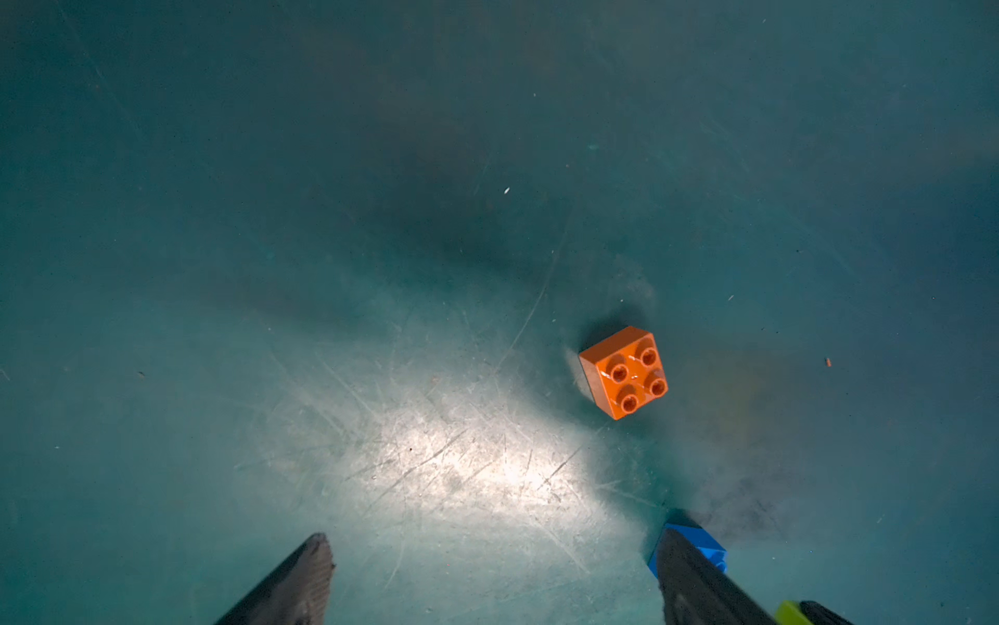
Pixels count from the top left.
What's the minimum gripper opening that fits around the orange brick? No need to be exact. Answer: 4 centimetres.
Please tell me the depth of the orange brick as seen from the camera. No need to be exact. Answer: 16 centimetres.
